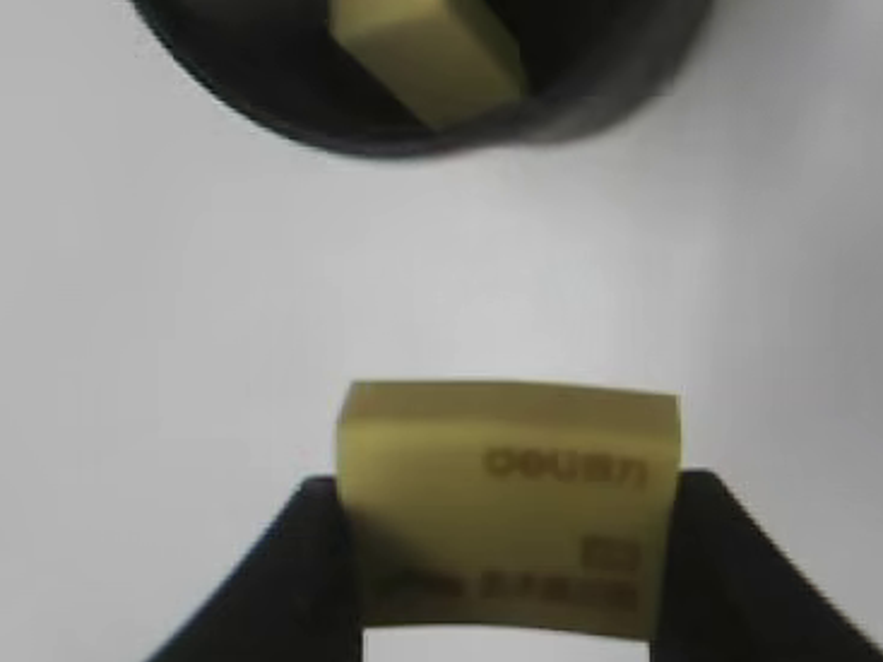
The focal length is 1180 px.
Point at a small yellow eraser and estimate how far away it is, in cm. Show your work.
Location: (506, 504)
Opposite edges: (343, 498), (670, 515)
Size in pixels = √((670 − 343)² + (515 − 498)²) = 327 px
Physical size ≈ 3.0 cm
Depth = focal length × physical size ÷ size in pixels = 1180 × 3.0 ÷ 327 = 10.8 cm
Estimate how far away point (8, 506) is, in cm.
28.0
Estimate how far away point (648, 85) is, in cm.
23.6
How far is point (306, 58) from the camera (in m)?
0.192
